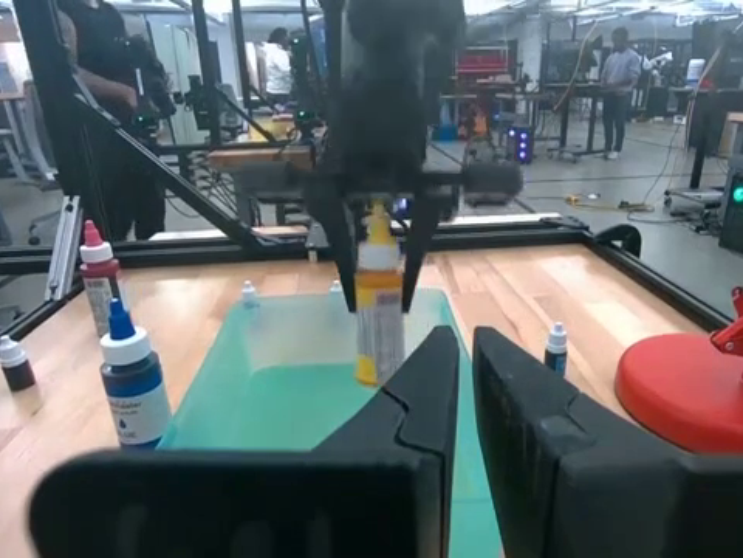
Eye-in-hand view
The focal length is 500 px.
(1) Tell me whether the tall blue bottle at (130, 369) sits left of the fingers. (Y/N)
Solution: Y
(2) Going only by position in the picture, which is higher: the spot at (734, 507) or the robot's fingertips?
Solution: In the picture, the robot's fingertips appear higher than the spot at (734, 507).
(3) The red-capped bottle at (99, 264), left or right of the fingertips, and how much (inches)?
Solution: 10 inches to the left, approximately.
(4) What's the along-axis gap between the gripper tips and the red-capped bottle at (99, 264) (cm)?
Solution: 25 centimetres along the approach axis.
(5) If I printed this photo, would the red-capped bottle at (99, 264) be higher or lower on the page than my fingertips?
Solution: In the photo, the red-capped bottle at (99, 264) appears higher than the fingertips.
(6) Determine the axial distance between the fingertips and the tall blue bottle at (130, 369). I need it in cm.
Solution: The tall blue bottle at (130, 369): 15 centimetres.
